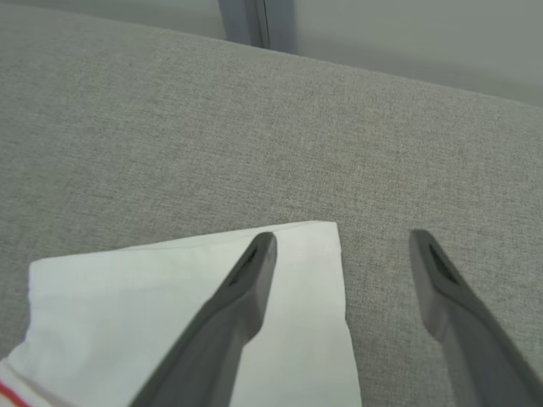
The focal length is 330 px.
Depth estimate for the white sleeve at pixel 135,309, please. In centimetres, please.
15.0 centimetres
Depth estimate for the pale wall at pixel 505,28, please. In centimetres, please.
37.3 centimetres
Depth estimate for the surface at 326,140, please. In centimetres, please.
18.2 centimetres
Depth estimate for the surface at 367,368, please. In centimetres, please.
13.5 centimetres
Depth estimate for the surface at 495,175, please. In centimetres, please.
16.9 centimetres
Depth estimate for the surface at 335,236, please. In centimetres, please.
15.7 centimetres
